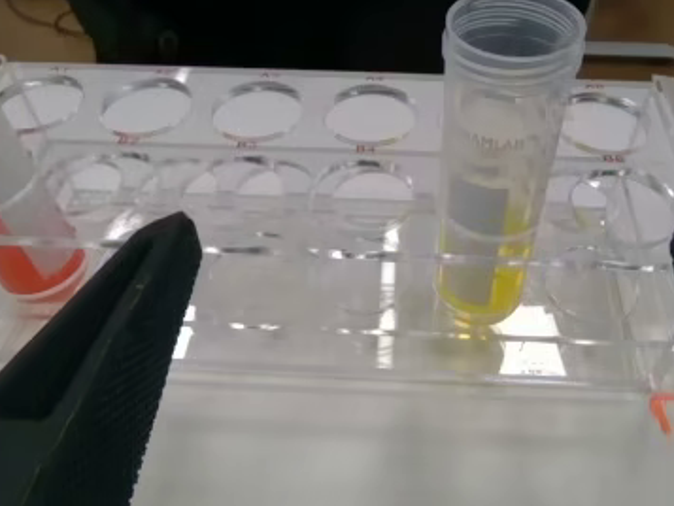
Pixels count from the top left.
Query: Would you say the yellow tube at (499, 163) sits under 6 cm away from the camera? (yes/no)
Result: No.
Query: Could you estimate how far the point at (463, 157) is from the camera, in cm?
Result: I'd estimate 15.7 cm.
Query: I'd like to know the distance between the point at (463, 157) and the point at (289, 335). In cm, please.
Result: About 10.4 cm.
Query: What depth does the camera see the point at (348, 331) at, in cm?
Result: 22.8 cm.
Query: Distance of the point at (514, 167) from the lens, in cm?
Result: It's 15.3 cm away.
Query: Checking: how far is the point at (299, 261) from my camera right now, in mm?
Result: Around 246 mm.
